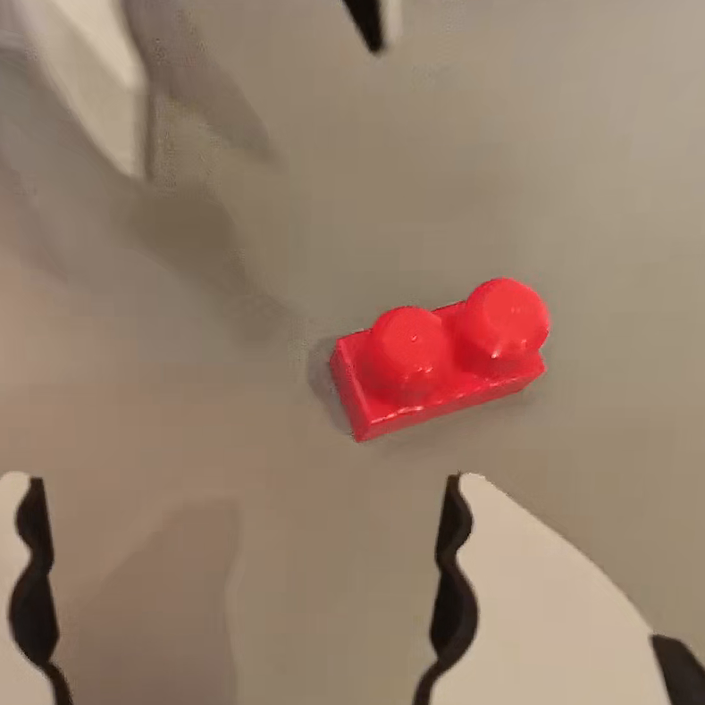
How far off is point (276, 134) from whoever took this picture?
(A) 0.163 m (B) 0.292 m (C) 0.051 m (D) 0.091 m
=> B
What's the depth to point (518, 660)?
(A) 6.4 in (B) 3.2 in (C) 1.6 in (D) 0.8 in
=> B
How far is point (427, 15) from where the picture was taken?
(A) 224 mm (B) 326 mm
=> B
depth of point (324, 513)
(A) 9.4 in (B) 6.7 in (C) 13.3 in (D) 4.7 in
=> A
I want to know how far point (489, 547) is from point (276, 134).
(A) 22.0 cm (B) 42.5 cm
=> A
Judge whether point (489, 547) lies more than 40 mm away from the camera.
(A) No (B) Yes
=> B
